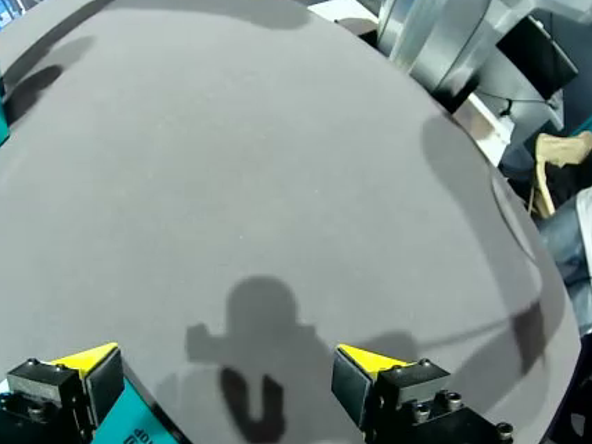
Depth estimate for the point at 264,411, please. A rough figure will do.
approximately 0.25 m
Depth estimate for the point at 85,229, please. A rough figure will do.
approximately 0.28 m
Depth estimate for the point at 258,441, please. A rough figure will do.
approximately 0.24 m
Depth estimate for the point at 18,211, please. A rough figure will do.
approximately 0.26 m
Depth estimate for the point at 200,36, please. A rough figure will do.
approximately 0.42 m
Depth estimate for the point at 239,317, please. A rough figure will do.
approximately 0.28 m
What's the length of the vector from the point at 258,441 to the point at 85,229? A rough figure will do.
approximately 0.31 m
